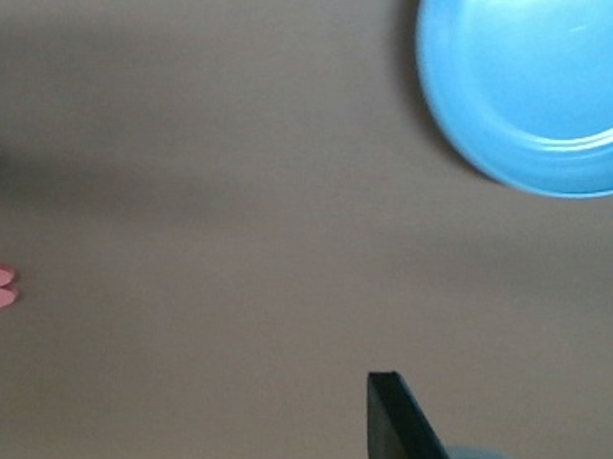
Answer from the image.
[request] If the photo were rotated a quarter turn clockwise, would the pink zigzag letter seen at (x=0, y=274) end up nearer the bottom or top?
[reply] Top.
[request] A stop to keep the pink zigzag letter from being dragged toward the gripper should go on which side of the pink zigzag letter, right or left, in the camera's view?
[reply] Right.
